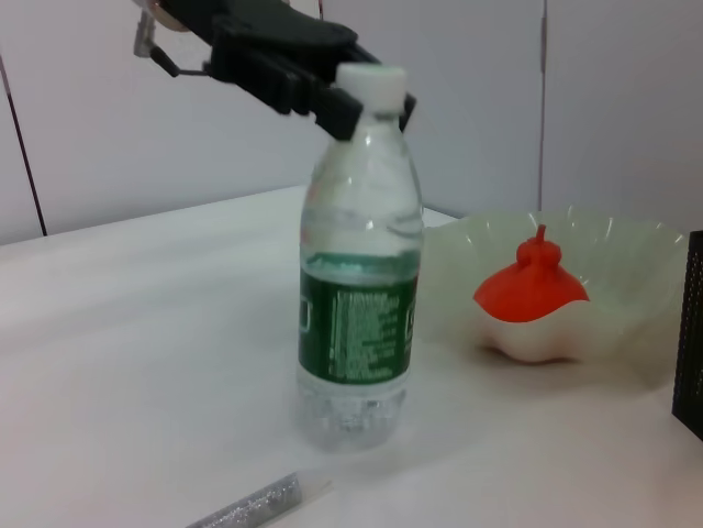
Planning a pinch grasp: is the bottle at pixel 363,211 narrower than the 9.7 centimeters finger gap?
yes
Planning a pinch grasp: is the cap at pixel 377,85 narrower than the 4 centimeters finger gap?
yes
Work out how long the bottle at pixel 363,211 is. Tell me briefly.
It's 20.9 centimeters long.
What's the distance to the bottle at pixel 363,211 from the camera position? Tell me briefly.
Looks like 31.4 centimeters.
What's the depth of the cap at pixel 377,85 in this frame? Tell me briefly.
Around 30.6 centimeters.
